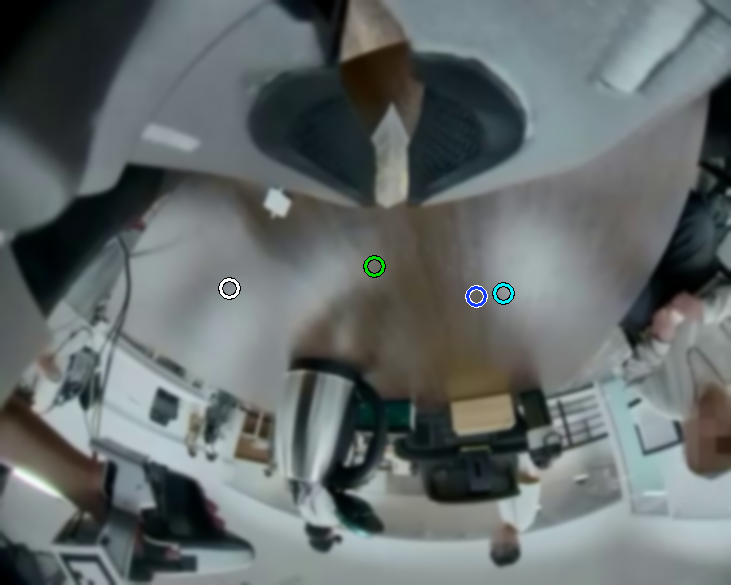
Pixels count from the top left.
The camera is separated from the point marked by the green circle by 19.7 cm.
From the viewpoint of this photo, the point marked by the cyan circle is 20.1 cm away.
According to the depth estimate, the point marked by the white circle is 24.4 cm from the camera.
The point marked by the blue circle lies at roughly 20.9 cm from the camera.
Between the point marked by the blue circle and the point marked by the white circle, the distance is 29.9 cm.
